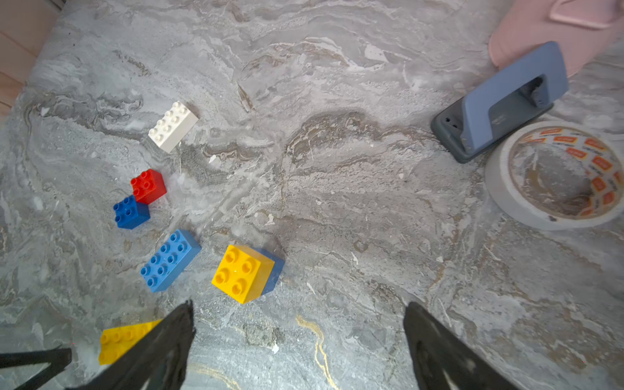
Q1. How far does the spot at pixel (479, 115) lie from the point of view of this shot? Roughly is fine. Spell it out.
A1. Two hundred three millimetres

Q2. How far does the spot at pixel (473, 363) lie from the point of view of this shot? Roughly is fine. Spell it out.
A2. Sixty-three millimetres

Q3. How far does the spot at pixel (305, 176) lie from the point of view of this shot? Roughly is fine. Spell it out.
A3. Two hundred seventy millimetres

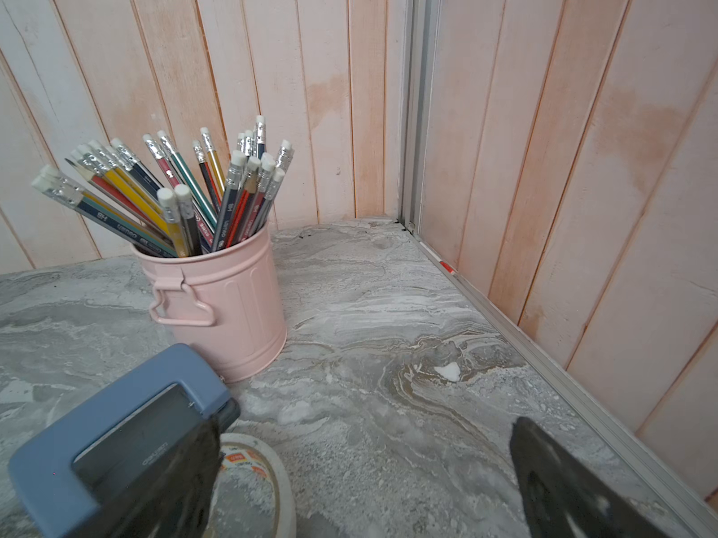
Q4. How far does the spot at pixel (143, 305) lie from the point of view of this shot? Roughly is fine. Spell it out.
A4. Three hundred fifty-three millimetres

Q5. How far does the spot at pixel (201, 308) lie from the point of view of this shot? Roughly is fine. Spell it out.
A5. Two hundred four millimetres

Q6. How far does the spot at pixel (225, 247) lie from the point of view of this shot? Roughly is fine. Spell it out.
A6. Two hundred twelve millimetres

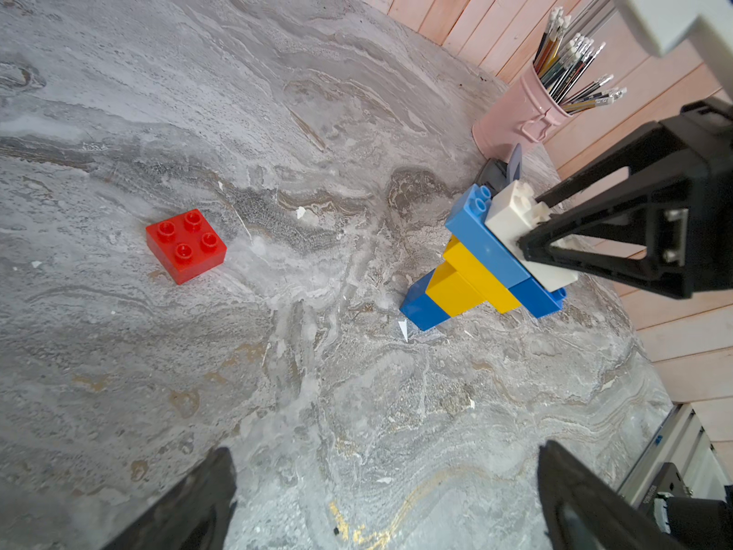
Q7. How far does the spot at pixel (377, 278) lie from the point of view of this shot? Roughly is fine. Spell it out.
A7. Two hundred eighty millimetres

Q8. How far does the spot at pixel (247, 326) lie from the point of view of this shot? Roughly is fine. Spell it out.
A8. Two hundred ten millimetres

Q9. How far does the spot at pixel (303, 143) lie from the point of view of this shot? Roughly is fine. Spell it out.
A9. Three hundred one millimetres

